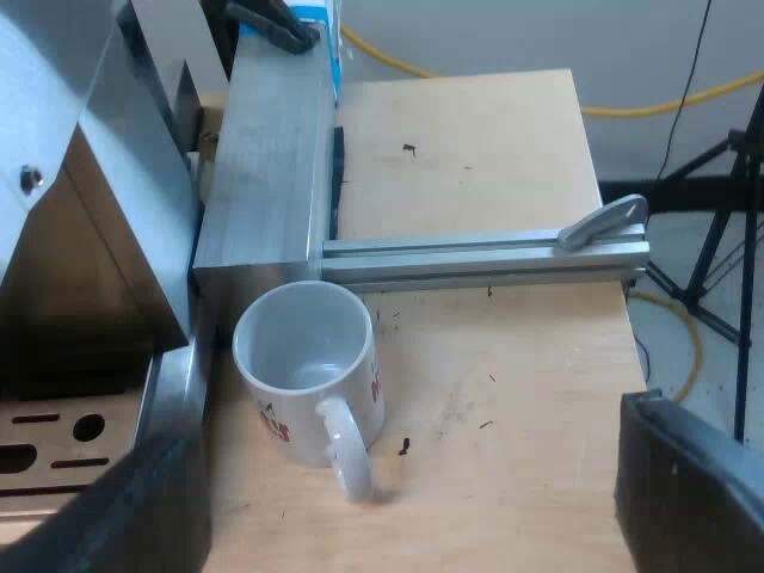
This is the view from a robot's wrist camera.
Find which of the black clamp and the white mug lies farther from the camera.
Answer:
the black clamp
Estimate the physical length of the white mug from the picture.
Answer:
around 11.9 centimetres
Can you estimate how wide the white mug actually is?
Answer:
around 7.5 centimetres
